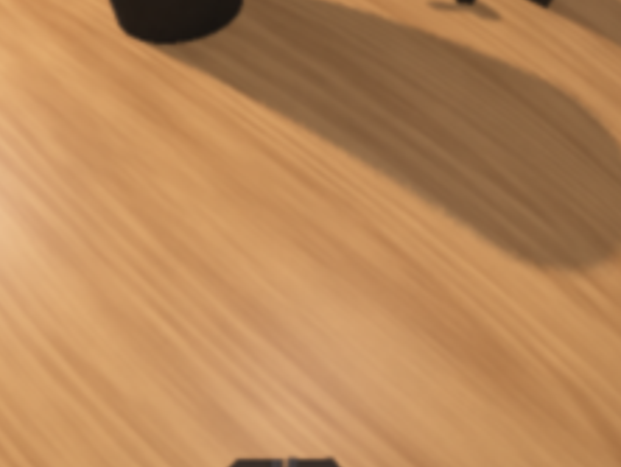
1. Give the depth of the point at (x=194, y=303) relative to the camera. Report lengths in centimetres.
12.2 centimetres
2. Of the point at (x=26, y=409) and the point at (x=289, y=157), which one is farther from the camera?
the point at (x=289, y=157)
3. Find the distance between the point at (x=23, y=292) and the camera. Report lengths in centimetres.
11.9 centimetres
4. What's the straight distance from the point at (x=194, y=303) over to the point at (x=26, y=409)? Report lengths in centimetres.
5.0 centimetres
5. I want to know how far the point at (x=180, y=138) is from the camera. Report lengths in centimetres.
14.5 centimetres
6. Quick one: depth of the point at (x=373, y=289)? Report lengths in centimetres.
12.8 centimetres
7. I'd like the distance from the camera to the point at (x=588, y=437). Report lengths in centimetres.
11.3 centimetres
